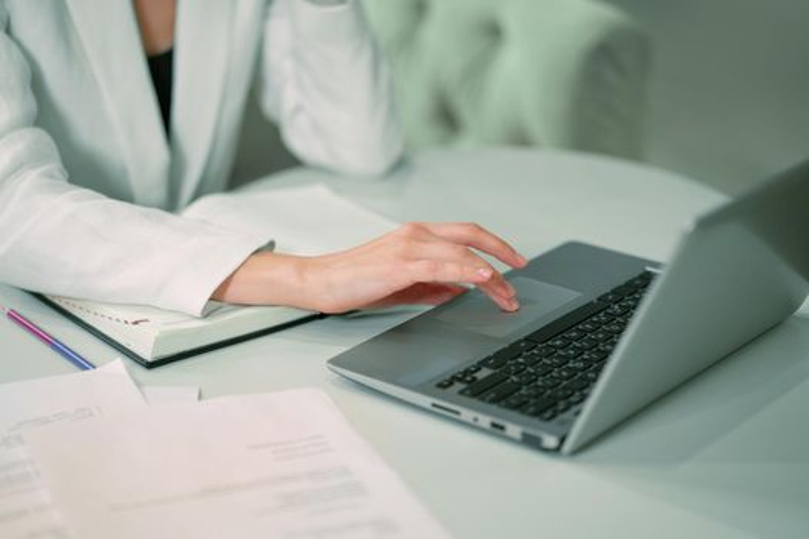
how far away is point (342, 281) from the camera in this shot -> It's about 116.4 cm away.
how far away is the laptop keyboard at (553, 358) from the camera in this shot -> It's about 110.0 cm away.
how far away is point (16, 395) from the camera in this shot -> It's about 108.8 cm away.
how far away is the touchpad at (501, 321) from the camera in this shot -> It's about 116.7 cm away.
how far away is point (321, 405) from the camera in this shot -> It's about 108.2 cm away.
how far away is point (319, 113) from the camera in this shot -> It's about 160.2 cm away.
